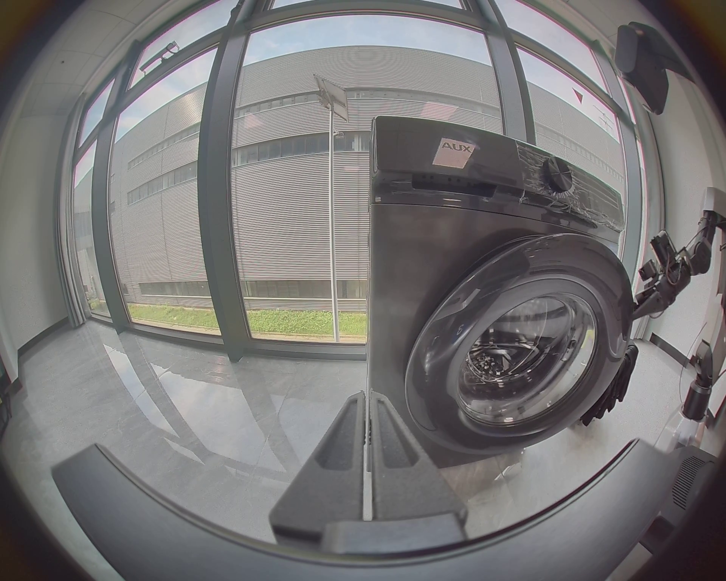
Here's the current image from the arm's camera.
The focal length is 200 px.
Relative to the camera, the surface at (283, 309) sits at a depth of 101cm.
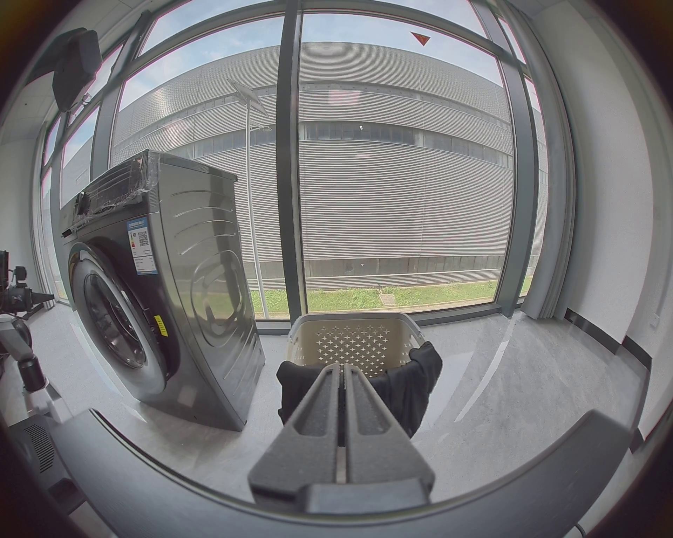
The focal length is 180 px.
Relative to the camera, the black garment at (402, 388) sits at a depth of 35cm.
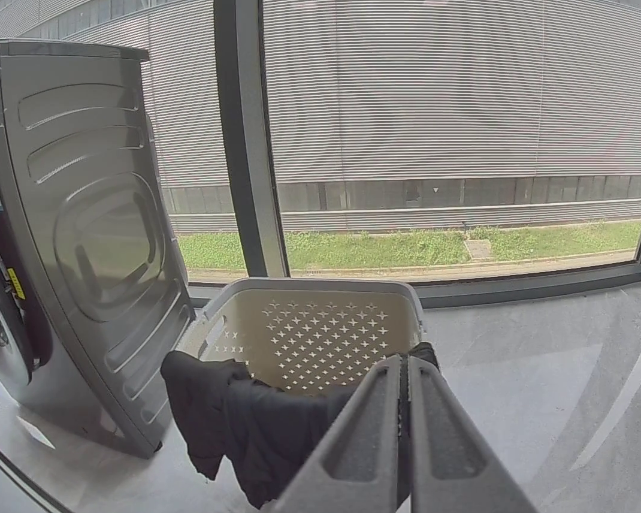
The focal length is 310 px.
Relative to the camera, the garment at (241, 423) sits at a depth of 41cm.
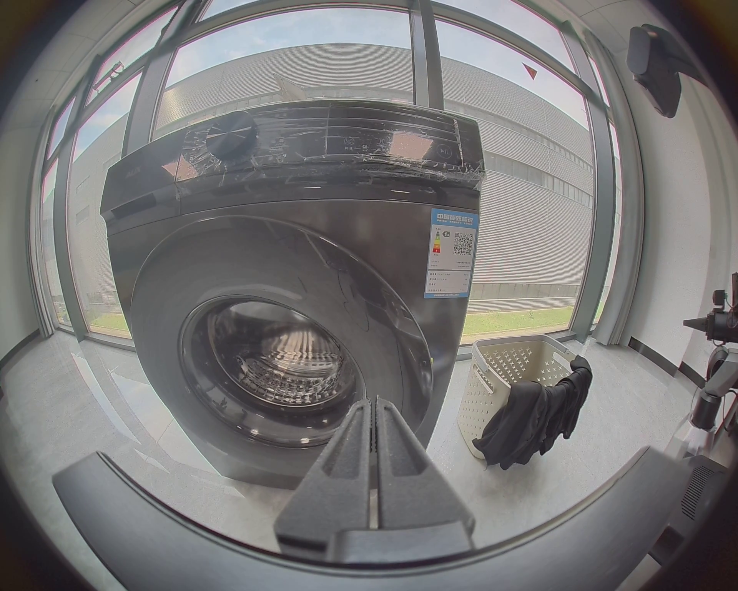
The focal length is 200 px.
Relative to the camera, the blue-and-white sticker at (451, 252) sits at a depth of 23cm.
